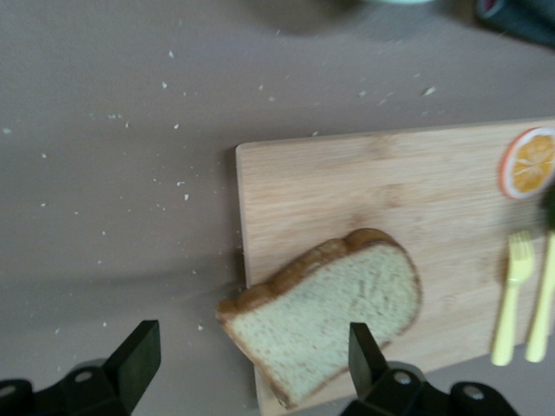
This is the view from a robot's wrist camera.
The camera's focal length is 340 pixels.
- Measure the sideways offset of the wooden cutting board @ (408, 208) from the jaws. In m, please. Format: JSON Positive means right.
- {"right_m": 0.109}
